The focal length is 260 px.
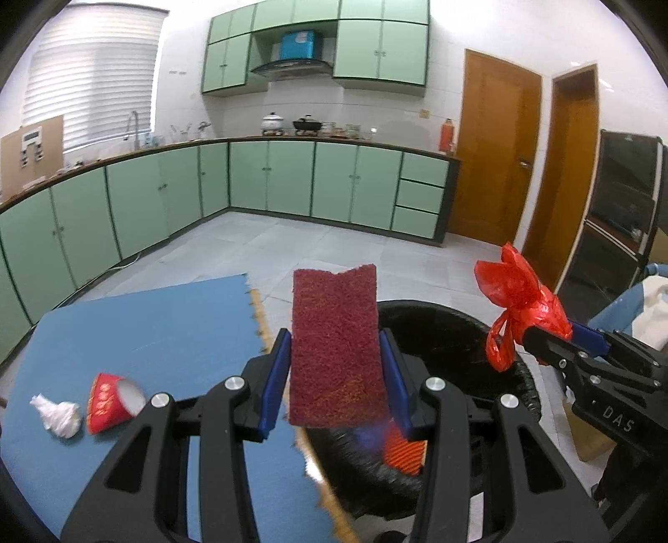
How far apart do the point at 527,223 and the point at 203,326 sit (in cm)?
285.4

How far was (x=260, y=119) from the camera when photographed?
245.5 cm

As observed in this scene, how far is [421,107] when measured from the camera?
78.69 inches

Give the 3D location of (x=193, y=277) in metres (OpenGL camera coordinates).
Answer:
(-0.864, -0.023, -1.383)

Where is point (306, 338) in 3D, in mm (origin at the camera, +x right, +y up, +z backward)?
(-14, -29, -114)

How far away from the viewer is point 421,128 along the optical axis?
2097 mm

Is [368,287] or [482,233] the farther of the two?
[482,233]

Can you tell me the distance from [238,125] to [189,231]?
151.7 centimetres

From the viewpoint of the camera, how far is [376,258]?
5.835 feet

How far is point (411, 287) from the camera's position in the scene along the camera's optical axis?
1.50m

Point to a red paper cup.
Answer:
(113, 401)

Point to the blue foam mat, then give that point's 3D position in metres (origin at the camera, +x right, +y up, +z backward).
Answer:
[146, 334], at (-0.301, -0.097, -0.318)

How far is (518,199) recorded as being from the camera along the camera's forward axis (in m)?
2.10

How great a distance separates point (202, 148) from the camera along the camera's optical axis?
1840 mm

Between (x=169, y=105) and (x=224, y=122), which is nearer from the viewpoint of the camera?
(x=169, y=105)

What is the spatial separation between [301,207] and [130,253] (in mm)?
1523

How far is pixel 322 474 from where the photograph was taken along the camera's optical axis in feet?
0.64

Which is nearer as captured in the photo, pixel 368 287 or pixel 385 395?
pixel 385 395

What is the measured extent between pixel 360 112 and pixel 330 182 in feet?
2.88
